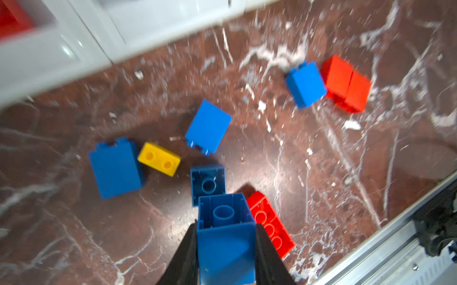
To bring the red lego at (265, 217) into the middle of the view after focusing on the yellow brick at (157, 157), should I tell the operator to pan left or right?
Right.

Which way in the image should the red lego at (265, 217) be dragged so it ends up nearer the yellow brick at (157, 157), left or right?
Left.

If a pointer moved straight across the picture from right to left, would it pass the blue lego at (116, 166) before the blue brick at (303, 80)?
No.

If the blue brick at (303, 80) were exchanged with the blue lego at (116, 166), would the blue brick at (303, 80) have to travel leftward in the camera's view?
Yes.

